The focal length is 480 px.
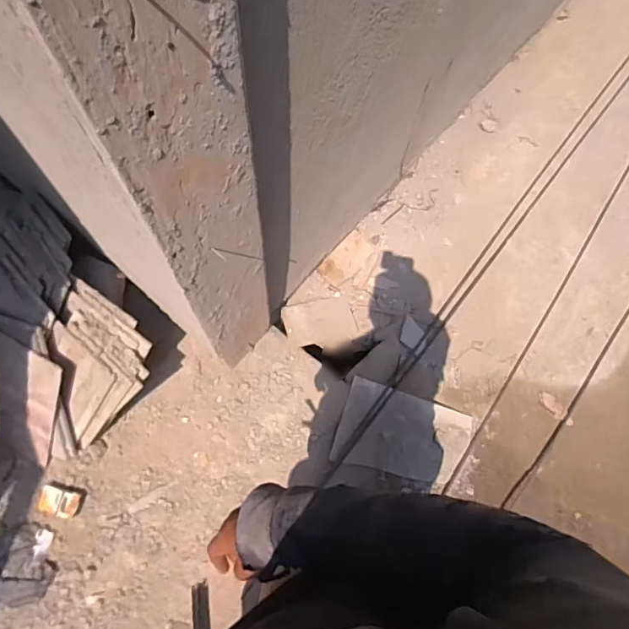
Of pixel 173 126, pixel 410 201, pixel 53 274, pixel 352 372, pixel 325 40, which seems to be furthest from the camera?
pixel 410 201

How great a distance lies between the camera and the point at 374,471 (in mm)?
1261

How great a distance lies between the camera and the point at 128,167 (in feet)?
1.56

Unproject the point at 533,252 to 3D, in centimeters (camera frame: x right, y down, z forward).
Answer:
(66.6, -19.2, 146.3)

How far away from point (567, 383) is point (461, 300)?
1.180 ft

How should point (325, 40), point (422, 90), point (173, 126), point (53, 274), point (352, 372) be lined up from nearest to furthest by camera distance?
point (173, 126) < point (325, 40) < point (53, 274) < point (422, 90) < point (352, 372)

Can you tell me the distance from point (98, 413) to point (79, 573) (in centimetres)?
40.3

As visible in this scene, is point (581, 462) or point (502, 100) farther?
point (502, 100)

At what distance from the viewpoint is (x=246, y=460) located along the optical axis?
128.1cm

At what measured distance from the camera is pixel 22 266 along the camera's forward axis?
103.3cm

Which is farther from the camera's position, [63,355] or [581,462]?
[581,462]

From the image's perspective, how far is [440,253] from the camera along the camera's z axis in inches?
57.76

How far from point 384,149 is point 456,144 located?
49.2 centimetres

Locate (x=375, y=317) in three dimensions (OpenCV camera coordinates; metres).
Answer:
(0.178, 0.009, 1.408)

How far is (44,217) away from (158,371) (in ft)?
1.55

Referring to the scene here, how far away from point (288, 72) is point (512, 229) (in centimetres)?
107.0

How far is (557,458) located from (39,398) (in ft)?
4.22

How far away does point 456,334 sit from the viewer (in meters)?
1.39

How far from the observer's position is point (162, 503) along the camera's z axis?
123.3 centimetres

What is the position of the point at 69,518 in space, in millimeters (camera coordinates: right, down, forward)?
(-611, 508, 1198)

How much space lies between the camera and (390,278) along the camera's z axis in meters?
1.46

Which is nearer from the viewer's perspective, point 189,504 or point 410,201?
point 189,504

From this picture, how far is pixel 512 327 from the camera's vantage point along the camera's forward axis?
1.41m
